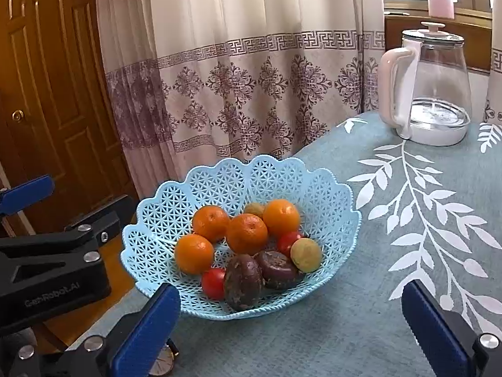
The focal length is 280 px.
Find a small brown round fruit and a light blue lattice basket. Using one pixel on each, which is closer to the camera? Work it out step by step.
Small brown round fruit: at (307, 256), depth ≈ 22.6 cm
Light blue lattice basket: at (229, 185), depth ≈ 32.9 cm
Depths: 22.6 < 32.9
Closer to the camera: small brown round fruit
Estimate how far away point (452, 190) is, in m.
0.32
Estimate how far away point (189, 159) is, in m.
1.24
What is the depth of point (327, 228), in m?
0.27
